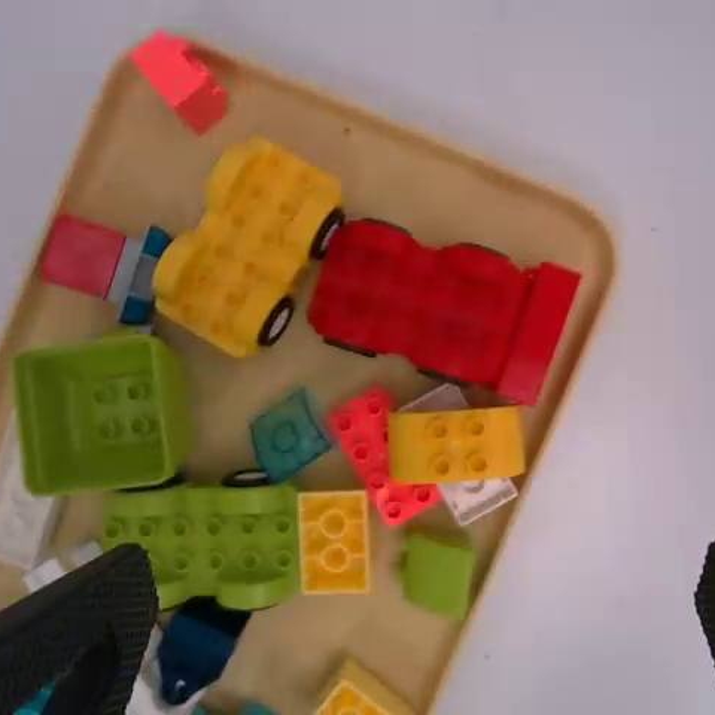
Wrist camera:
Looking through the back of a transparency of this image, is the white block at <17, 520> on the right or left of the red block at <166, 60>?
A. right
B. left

A

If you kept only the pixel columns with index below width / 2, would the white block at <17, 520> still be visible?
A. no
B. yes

B

